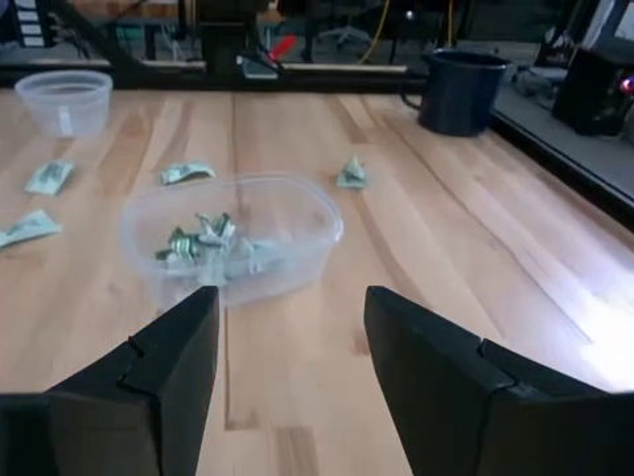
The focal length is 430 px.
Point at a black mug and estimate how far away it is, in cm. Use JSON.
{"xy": [465, 72], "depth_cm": 51.5}
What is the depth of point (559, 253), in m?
0.349
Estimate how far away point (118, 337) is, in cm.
26.1
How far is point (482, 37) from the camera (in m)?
4.075
